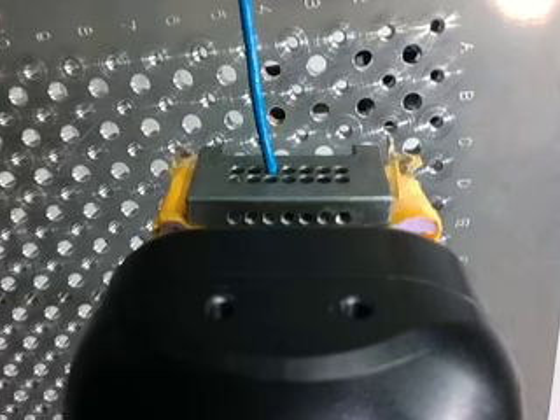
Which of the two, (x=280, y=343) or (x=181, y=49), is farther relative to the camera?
(x=181, y=49)

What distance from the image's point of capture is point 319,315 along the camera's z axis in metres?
0.07

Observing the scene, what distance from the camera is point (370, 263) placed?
0.08 metres

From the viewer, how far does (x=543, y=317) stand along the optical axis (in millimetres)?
270

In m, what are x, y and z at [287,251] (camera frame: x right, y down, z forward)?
(0.001, 0.007, 0.087)

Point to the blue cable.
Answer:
[256,86]

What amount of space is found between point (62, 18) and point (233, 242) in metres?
0.19

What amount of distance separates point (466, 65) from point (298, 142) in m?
0.08

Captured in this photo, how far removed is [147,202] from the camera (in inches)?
10.34

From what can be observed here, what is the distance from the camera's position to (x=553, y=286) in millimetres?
262

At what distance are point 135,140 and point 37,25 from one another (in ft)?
0.21

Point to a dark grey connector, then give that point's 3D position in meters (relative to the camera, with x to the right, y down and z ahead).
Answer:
(293, 188), at (0.003, -0.005, 0.122)

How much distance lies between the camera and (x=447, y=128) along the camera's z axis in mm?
235

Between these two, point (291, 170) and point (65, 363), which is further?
point (65, 363)

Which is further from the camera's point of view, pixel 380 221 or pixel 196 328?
pixel 380 221

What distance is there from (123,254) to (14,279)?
6.6 centimetres

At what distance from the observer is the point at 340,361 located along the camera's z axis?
68mm

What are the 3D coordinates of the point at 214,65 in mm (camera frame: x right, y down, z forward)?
(-29, -64, 233)

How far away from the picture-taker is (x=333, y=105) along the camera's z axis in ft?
0.77
